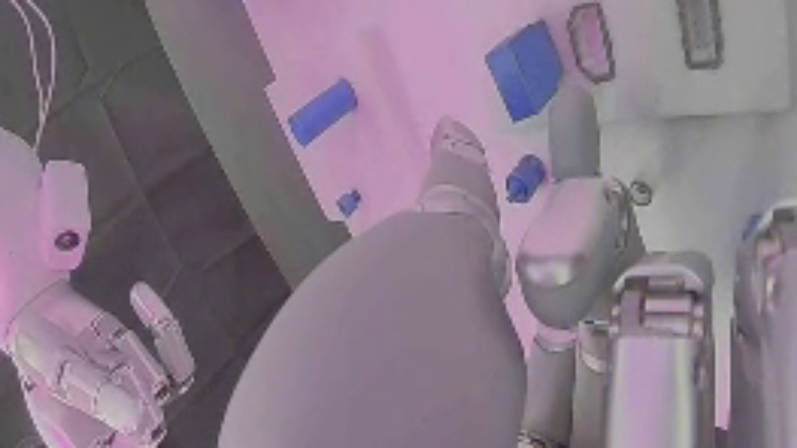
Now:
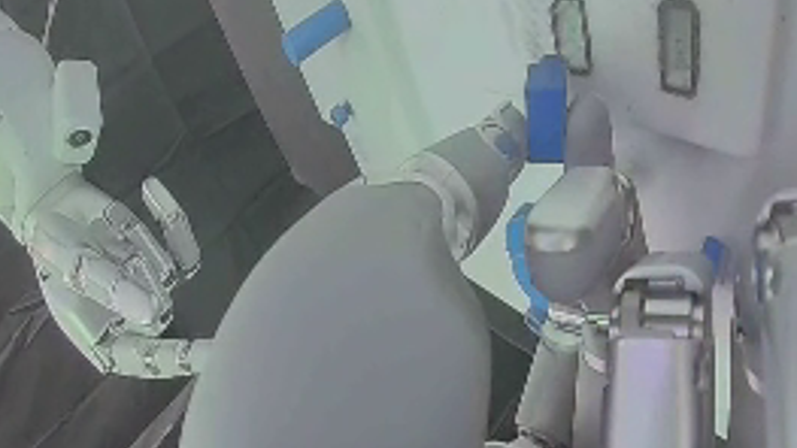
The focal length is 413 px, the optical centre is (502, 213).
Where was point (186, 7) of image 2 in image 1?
[177, 142]
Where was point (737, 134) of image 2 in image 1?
[769, 90]
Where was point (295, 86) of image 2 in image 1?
[297, 191]
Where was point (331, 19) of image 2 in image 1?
[336, 99]
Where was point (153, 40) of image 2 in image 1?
[145, 176]
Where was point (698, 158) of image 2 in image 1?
[729, 135]
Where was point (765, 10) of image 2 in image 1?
out of view
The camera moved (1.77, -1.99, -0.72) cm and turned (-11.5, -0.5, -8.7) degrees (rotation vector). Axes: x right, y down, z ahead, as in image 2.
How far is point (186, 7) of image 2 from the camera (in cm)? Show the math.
In image 1: (177, 142)
Lens distortion: too large to triangulate
Estimated depth: about 80.4 cm
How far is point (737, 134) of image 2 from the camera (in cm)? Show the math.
In image 1: (769, 90)
Lens distortion: too large to triangulate
Estimated depth: about 10.7 cm
